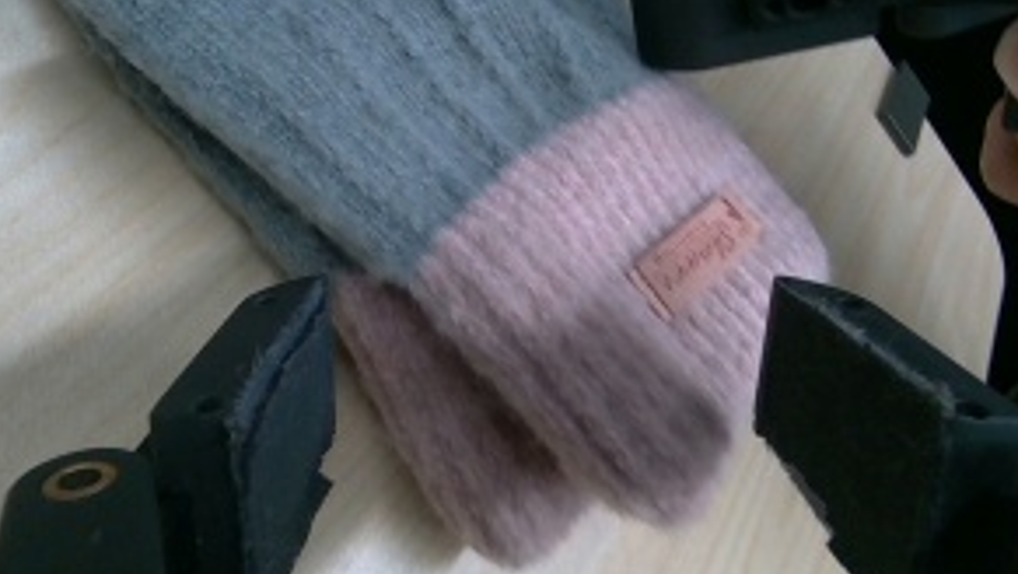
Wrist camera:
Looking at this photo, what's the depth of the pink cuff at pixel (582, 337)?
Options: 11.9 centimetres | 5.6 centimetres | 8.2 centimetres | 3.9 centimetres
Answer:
11.9 centimetres
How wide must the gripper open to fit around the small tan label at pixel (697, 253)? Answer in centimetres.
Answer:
1.2 centimetres
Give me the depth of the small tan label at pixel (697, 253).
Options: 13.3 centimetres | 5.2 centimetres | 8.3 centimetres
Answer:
13.3 centimetres
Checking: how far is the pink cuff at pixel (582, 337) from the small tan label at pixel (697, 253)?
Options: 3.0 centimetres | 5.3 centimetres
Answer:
3.0 centimetres
